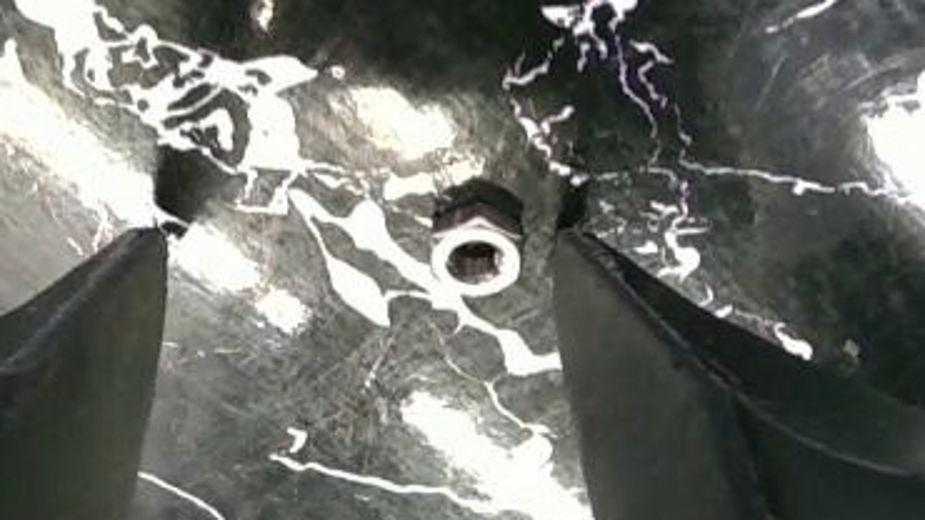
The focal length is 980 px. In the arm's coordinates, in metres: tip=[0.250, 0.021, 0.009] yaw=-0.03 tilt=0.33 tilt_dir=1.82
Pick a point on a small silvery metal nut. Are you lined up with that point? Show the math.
Small silvery metal nut: pixel (476, 243)
Where the gripper would land: (358, 239)
Error right in the image ≈ 0.018 m
Error up in the image ≈ 0.002 m
Image right, in the arm's axes = (cos(yaw), sin(yaw)) = (cos(-0.03), sin(-0.03)) = (1.000, -0.030)
Image up, in the arm's axes = (-sin(yaw), cos(yaw)) = (0.030, 1.000)
Move = error right · image right + error up · image up = 0.018 · (1.000, -0.030) + 0.002 · (0.030, 1.000) = (0.018, 0.001) m
New position = tip + move = (0.250, 0.021) + (0.018, 0.001) = (0.268, 0.022) m
Length of the move = √(0.018² + 0.001²) = 0.018 m
Lined up (within 0.02 m)? 0.018 < 0.02, so yes
